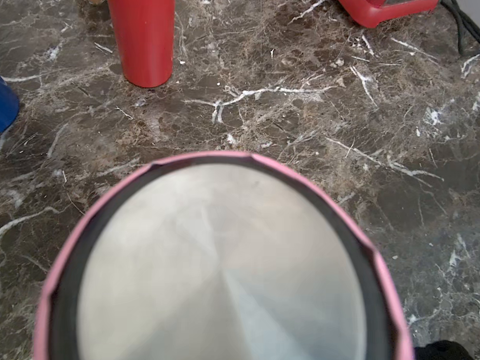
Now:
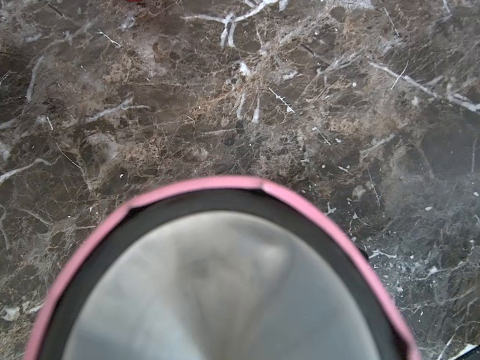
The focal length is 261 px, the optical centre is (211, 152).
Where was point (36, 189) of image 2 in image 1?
[41, 235]
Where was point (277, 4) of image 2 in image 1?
[253, 95]
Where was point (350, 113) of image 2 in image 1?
[317, 175]
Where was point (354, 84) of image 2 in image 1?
[317, 152]
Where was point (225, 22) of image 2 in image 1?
[215, 105]
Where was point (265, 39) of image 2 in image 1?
[246, 118]
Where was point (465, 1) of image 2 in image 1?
[386, 99]
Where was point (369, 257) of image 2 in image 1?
hidden
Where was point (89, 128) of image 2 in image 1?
[99, 181]
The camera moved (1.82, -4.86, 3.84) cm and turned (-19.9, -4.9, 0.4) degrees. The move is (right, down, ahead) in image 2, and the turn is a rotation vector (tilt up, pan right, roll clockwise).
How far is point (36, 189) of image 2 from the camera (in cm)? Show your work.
Same point in image 1: (41, 235)
Lens distortion: small, but non-square pixels can throw off triangulation
Depth ≈ 24.2 cm
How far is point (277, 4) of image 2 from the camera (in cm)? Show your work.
Same point in image 1: (253, 95)
Lens distortion: small, but non-square pixels can throw off triangulation
Depth ≈ 26.6 cm
